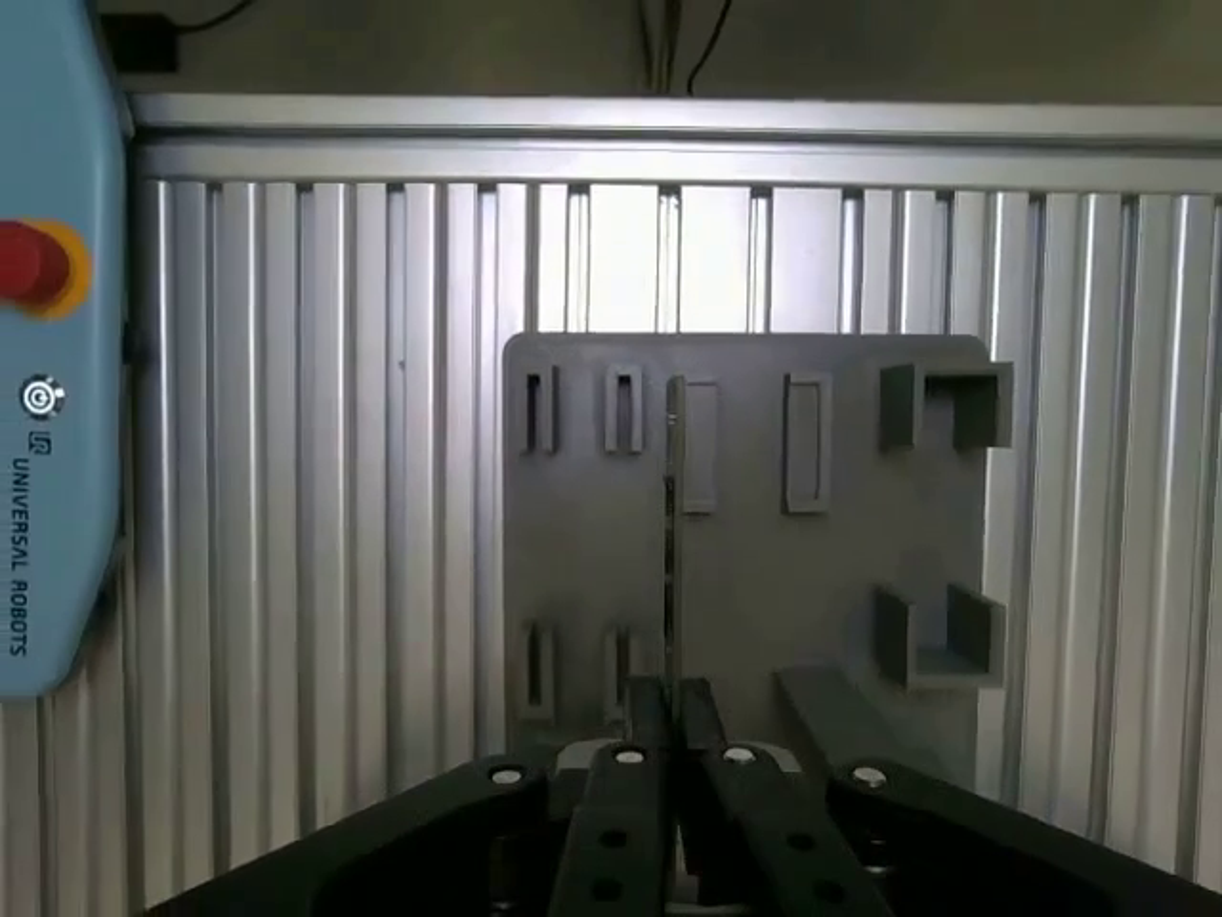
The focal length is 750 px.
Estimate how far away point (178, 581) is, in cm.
33.3
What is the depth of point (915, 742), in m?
0.33
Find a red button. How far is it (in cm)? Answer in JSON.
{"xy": [35, 266], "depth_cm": 27.4}
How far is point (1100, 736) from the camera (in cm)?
33.2
